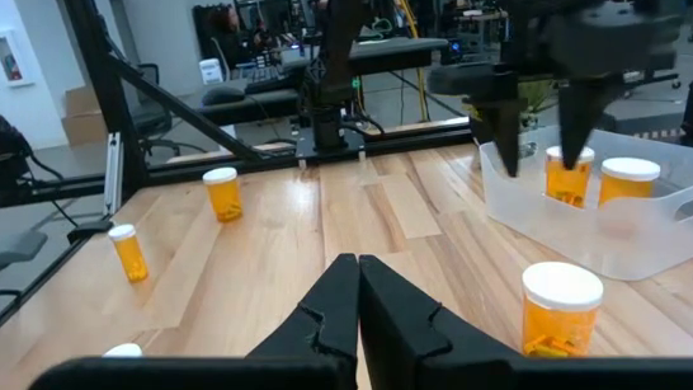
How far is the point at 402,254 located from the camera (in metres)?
0.430

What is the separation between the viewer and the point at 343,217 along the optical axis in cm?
52.8

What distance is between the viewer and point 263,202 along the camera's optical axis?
60.7 cm

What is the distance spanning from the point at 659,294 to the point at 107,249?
58.7 centimetres

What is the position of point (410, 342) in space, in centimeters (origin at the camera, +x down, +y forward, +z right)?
(2.3, 6.4, 1.0)

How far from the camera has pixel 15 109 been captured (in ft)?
14.105

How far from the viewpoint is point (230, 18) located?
4.012 metres

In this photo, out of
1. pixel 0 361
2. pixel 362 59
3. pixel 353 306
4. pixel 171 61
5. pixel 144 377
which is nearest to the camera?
pixel 144 377

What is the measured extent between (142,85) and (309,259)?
45.6 centimetres

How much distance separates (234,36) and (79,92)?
2.038m

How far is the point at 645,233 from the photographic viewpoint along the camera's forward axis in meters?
0.342

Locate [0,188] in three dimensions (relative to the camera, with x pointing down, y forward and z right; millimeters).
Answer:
(-12, 698, -622)

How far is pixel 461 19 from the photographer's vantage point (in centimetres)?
458.2

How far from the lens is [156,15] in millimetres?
4621

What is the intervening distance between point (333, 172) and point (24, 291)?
1.469 feet

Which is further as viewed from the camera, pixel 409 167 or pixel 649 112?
pixel 649 112

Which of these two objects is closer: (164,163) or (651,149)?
(651,149)

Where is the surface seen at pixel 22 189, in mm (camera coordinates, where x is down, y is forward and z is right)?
(-9, 711, -591)

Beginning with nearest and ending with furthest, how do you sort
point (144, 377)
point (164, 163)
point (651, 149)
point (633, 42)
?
1. point (144, 377)
2. point (633, 42)
3. point (651, 149)
4. point (164, 163)

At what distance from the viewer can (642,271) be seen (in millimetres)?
357

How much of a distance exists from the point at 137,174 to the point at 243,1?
3.792 m

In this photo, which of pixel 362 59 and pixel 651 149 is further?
pixel 362 59
